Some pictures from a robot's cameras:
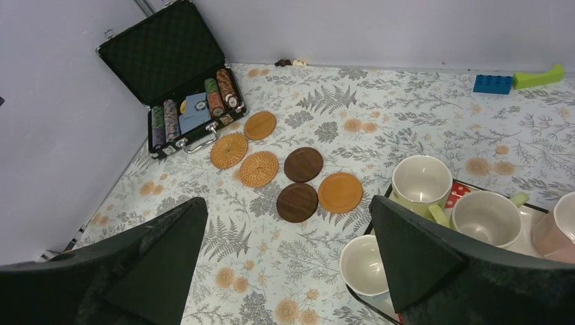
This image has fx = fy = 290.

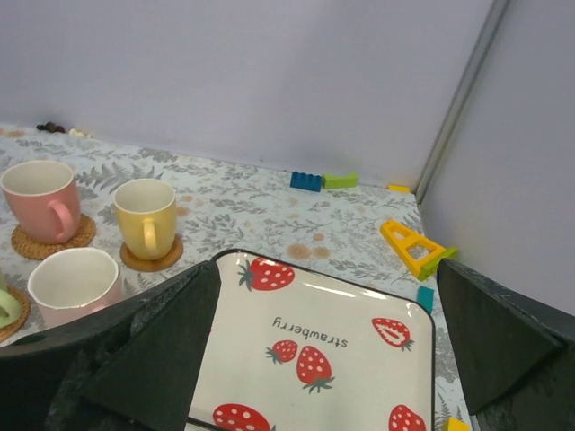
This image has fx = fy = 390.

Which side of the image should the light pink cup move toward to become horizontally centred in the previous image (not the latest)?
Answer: left
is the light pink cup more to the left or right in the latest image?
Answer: left
